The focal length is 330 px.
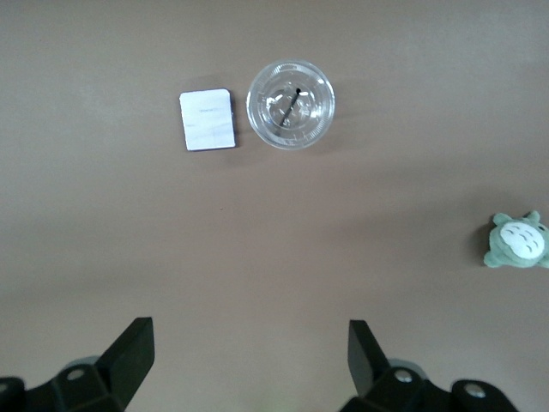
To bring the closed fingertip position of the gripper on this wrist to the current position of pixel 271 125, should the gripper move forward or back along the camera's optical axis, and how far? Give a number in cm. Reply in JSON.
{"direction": "forward", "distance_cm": 22.0}

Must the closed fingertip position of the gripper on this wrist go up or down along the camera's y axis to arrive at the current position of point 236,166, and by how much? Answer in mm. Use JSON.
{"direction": "up", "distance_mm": 124}

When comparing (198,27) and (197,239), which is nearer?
(198,27)

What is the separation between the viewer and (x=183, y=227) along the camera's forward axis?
1.804 feet

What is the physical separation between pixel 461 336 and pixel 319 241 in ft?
1.10

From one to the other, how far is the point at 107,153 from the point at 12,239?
8.83 inches

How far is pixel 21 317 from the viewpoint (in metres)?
0.58

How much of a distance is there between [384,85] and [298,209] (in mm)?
234

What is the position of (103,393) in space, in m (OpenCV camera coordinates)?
(-0.053, 0.057, 0.101)

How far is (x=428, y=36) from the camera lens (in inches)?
19.18

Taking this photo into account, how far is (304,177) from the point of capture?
53.5 cm

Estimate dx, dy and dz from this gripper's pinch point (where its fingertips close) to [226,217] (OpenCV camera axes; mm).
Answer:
(-71, -43, 384)

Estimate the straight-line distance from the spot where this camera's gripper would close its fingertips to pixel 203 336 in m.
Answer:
0.49

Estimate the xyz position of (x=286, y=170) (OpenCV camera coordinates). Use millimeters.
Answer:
(16, -59, 532)

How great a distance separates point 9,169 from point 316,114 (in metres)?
0.49

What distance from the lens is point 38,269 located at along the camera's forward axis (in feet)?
1.84

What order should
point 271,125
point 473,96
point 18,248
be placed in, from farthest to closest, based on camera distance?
point 18,248
point 473,96
point 271,125

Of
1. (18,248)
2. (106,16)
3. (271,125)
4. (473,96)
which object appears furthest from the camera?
(18,248)

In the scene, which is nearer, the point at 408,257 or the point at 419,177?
the point at 419,177

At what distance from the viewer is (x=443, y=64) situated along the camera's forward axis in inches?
19.58

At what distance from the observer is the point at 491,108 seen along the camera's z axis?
1.690 ft

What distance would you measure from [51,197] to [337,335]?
54.4 cm

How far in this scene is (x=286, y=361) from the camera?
0.62 meters

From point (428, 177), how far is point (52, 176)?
1.982 feet

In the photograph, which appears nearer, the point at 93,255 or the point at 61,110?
the point at 61,110

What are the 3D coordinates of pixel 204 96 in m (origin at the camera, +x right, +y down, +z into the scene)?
(-0.105, -0.162, 0.485)

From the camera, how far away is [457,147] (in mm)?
529
